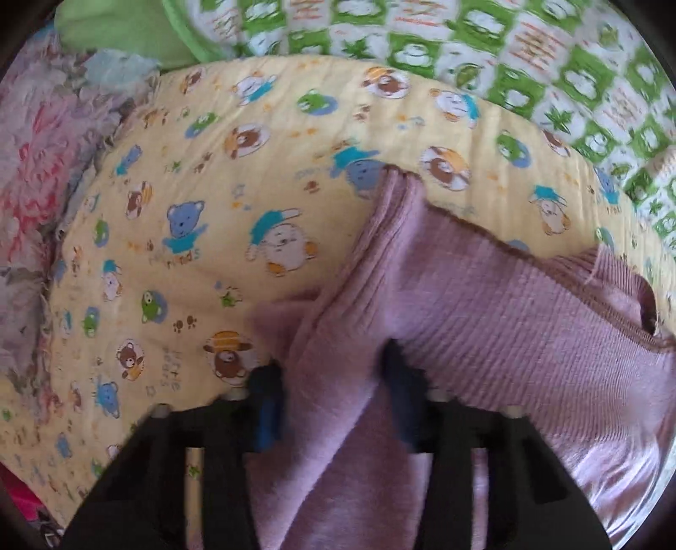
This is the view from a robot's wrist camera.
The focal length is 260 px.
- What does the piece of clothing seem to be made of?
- Soft ribbed knit fabric
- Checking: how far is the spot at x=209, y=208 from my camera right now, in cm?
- 14.3 centimeters.
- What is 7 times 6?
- 7 times 6 is 42.
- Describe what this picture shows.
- A gripper's two dark jaws are at a pinkish-purple knit garment spread on a yellow cartoon-print cloth, with a green and white patterned cloth and a pink floral one behind it.
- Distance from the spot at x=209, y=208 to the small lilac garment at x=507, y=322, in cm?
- 17.2 centimeters.
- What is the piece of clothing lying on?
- It is lying on a pale yellow cloth printed with cartoon animals.
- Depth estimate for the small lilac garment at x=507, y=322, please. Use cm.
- 9.5 centimeters.
